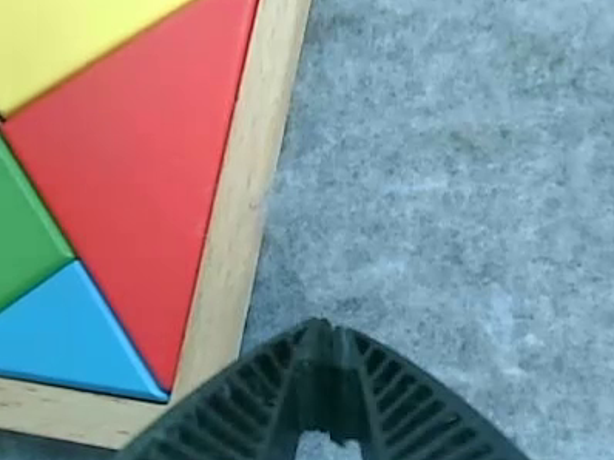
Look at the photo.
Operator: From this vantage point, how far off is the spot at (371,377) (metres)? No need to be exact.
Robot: 0.11
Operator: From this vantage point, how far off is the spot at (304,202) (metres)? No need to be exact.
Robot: 0.15
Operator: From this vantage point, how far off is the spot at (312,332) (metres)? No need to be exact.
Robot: 0.11
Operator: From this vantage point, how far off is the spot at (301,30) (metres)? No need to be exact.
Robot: 0.15
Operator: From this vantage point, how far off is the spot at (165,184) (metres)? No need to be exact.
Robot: 0.15
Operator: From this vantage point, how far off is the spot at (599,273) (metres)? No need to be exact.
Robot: 0.14
